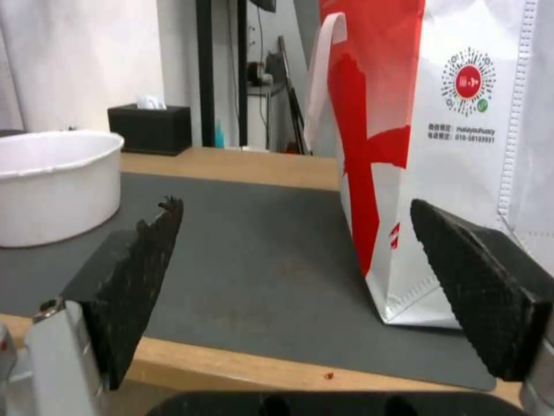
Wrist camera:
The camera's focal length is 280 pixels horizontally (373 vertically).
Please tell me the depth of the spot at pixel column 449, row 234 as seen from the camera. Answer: Approx. 100 mm
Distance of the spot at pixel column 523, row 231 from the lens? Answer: Approx. 265 mm
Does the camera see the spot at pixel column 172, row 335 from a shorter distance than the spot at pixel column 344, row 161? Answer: Yes
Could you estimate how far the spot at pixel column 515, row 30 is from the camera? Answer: Approx. 245 mm
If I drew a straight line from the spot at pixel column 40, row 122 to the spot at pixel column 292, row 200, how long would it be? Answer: Approx. 991 mm
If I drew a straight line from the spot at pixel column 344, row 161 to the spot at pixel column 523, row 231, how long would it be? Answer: Approx. 185 mm
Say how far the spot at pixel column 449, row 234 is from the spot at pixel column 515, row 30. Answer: Approx. 240 mm
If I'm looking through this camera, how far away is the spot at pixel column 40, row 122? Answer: Approx. 993 mm
